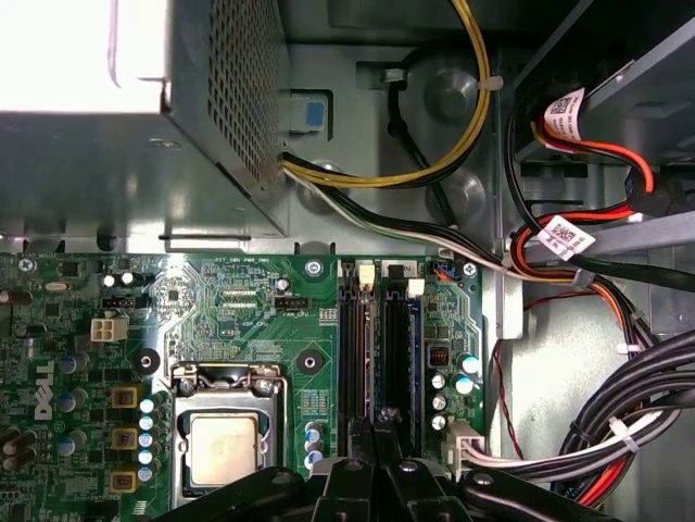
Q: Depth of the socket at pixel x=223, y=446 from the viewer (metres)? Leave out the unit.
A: 0.191
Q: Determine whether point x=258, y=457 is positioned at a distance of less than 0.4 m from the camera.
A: Yes.
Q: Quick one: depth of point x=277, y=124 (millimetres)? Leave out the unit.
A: 172
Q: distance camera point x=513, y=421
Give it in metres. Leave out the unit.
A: 0.215
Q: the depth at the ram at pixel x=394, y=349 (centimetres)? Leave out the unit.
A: 18.9
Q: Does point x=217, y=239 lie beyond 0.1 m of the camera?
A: Yes.
